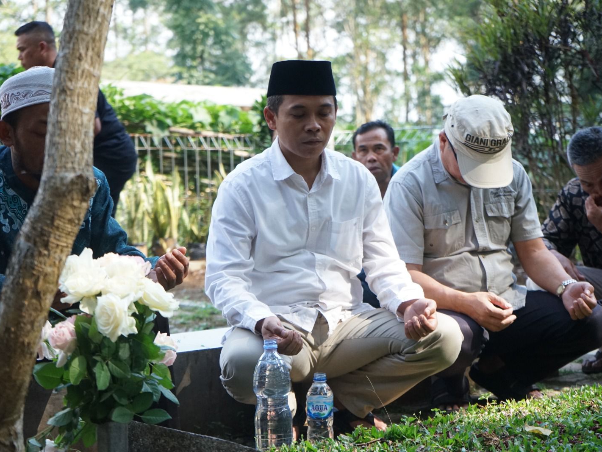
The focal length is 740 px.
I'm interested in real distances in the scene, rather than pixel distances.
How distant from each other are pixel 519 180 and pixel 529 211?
0.64 ft

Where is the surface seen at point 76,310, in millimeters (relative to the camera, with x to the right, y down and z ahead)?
(-764, 287, 2523)

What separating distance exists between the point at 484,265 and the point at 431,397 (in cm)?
86

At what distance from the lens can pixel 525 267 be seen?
4.57 meters

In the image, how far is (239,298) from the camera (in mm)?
3497

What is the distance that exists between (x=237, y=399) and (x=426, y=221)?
1534 mm

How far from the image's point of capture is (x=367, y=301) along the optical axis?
179 inches

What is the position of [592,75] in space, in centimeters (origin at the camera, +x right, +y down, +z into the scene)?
(345, -179, 877)

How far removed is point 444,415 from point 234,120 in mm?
11517

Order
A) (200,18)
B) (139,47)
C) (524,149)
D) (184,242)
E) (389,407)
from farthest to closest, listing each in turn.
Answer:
1. (139,47)
2. (200,18)
3. (184,242)
4. (524,149)
5. (389,407)

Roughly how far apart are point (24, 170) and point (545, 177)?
6721 millimetres

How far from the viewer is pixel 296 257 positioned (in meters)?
3.79

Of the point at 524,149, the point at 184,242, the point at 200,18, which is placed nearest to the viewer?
the point at 524,149

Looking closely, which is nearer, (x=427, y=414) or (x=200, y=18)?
(x=427, y=414)

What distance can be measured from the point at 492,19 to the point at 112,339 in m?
7.11

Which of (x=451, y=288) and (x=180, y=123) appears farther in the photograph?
(x=180, y=123)

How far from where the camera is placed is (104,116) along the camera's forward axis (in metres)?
6.16

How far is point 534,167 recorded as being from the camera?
855cm

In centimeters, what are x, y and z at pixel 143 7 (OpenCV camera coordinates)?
(-913, -1263, 4290)

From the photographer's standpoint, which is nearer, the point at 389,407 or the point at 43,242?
the point at 43,242

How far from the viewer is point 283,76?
3.83 m

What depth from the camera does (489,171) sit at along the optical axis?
13.7 feet

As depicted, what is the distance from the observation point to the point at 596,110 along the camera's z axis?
8046mm
